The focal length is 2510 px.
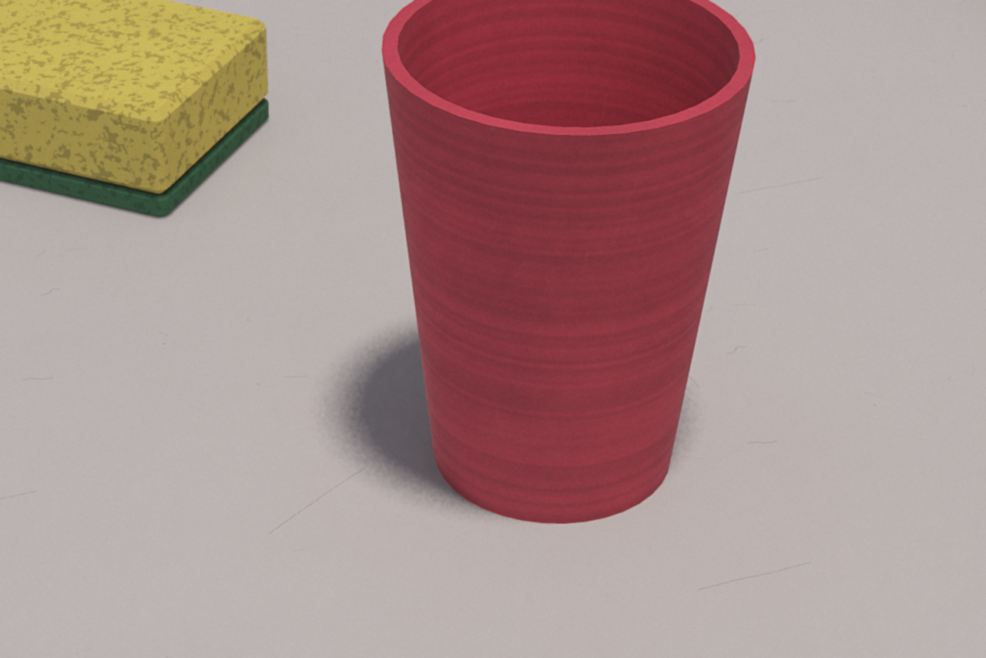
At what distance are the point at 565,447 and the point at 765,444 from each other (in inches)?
2.28

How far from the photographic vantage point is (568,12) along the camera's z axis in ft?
1.67

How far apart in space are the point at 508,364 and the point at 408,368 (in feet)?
0.24

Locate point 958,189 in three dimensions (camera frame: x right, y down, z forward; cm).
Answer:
(11.6, -3.5, 62.6)

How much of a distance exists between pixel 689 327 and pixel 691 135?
0.05 meters

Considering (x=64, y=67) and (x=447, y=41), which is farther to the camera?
(x=64, y=67)

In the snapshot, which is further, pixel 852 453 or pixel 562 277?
pixel 852 453

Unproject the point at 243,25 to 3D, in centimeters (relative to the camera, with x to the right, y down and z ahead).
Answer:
(-6.3, -7.6, 63.1)

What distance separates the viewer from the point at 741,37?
1.580 ft

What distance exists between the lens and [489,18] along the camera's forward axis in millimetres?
504

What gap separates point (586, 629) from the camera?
0.48 meters

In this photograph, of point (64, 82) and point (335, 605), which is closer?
point (335, 605)

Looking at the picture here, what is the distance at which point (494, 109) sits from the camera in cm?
51.4

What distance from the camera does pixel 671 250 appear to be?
1.548 feet

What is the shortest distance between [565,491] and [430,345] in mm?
40

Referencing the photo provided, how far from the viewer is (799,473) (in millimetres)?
524

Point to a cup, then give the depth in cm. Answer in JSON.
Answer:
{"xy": [561, 233], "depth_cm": 46.1}

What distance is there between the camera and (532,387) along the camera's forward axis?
485 mm
